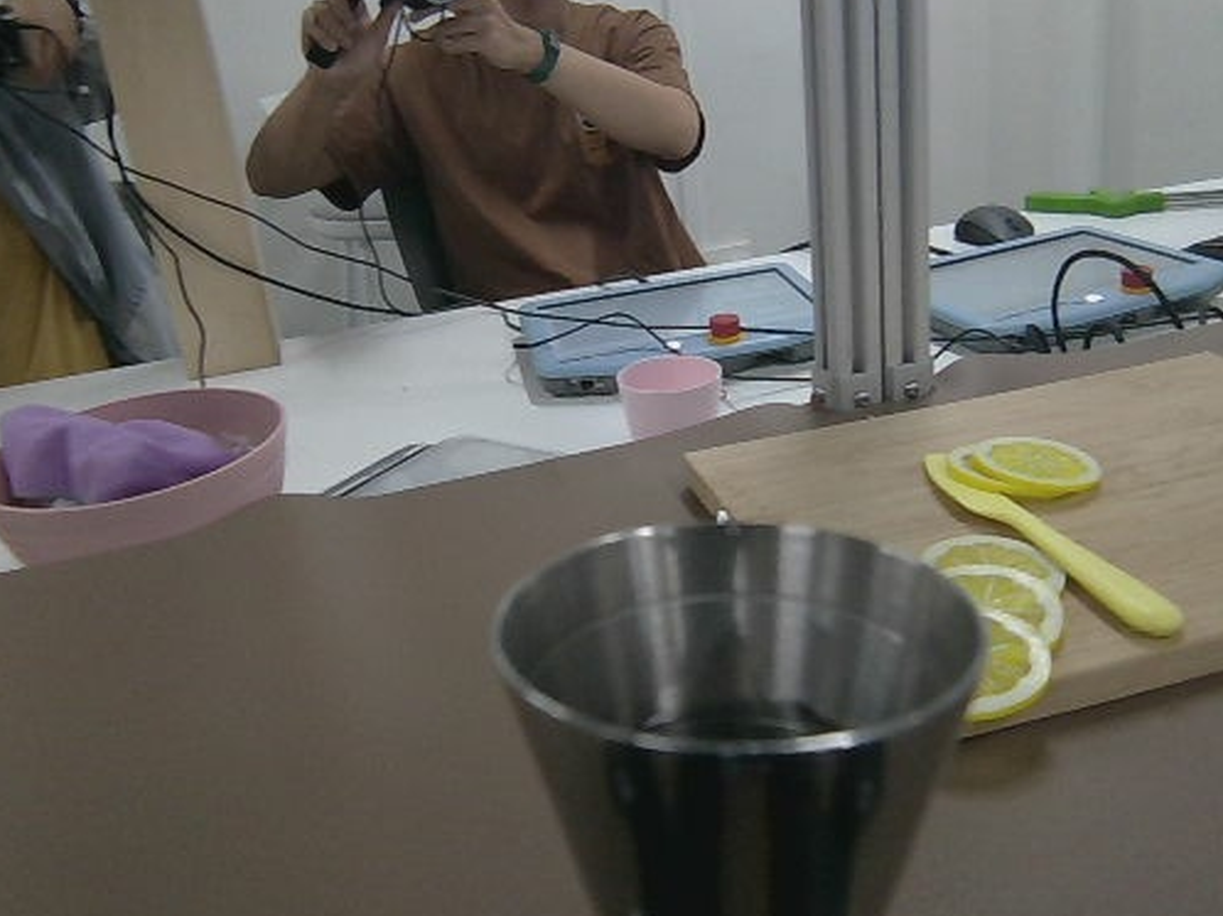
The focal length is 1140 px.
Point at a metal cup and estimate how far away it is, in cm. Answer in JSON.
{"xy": [740, 779], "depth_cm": 13.0}
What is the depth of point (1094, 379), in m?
0.639
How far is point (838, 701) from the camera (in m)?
0.182
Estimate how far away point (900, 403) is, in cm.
64.9
